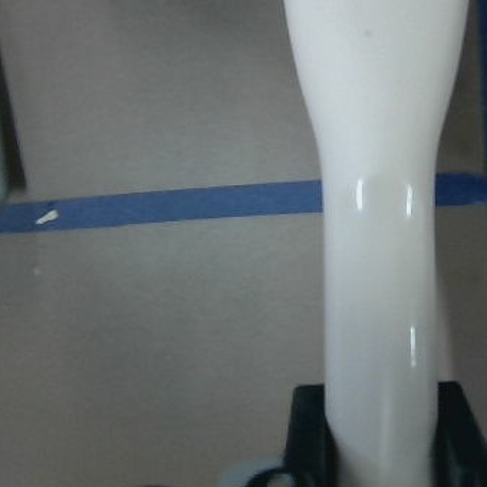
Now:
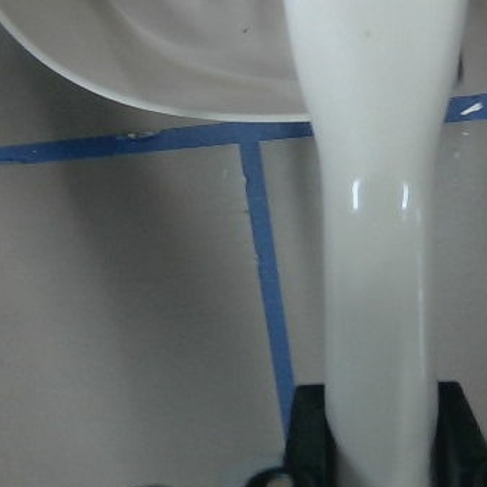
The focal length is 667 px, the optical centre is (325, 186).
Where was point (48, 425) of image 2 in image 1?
out of view
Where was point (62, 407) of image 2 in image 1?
out of view
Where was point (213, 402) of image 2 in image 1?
out of view
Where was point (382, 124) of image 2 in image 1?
moved
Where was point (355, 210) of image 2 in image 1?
moved
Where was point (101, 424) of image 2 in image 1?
out of view
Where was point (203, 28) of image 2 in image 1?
out of view
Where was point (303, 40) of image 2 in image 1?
moved
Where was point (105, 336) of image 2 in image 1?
out of view
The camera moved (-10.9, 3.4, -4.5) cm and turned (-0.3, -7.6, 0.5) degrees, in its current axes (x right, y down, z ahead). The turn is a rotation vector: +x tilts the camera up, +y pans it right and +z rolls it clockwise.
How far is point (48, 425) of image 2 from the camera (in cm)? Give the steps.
Match in image 1: out of view, so can't triangulate
Depth by eye ≈ 36.7 cm
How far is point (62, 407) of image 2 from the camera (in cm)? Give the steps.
Match in image 1: out of view, so can't triangulate
Depth by eye ≈ 36.1 cm
